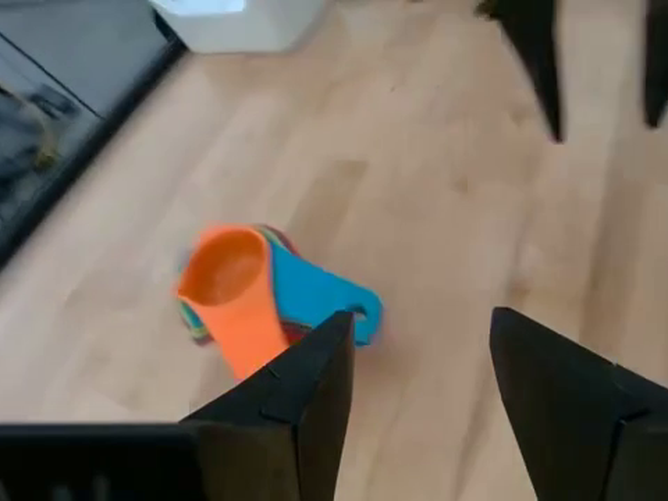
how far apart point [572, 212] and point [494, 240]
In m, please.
0.056 m.

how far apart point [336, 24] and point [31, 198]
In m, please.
0.392 m.

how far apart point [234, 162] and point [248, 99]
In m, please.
0.096 m.

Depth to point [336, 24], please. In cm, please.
53.8 cm.

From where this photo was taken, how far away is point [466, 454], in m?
0.240 m.

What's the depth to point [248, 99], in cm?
51.4 cm.

